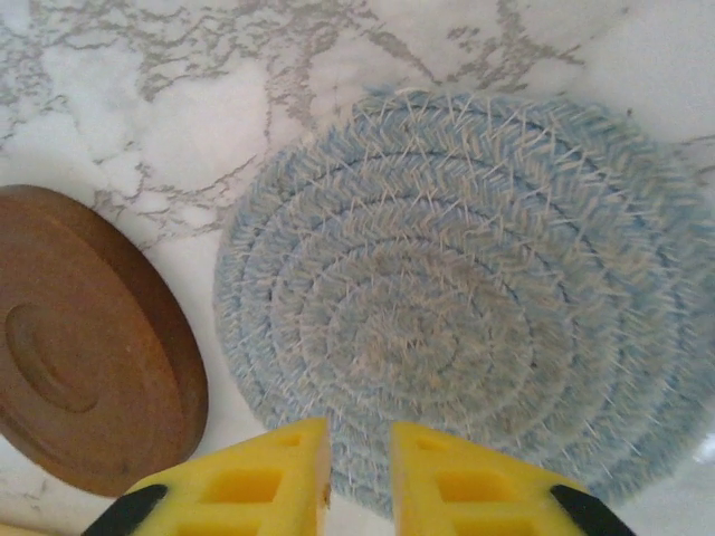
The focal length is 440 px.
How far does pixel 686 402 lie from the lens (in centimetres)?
8.1

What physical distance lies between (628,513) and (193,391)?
11.3cm

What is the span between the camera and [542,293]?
8.3cm

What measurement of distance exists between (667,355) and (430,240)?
48 millimetres

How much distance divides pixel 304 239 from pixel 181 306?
48 millimetres

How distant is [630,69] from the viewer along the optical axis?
0.07 meters

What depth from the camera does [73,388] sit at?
144 mm

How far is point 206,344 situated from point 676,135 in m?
0.12

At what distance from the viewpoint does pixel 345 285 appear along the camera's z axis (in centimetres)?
9.7

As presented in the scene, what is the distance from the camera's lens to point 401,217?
0.290ft

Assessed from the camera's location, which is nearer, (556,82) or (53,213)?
(556,82)

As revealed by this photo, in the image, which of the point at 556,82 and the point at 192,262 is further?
the point at 192,262

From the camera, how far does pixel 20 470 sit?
0.20 metres

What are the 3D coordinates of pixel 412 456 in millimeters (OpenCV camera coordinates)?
(9, 31, 73)

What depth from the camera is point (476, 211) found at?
0.272ft

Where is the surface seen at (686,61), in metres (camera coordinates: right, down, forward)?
(0.051, -0.032, 0.067)

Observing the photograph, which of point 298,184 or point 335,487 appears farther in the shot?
point 335,487

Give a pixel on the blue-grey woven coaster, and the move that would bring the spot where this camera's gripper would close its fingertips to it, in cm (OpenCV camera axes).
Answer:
(470, 300), offset (2.2, -3.0, -0.5)
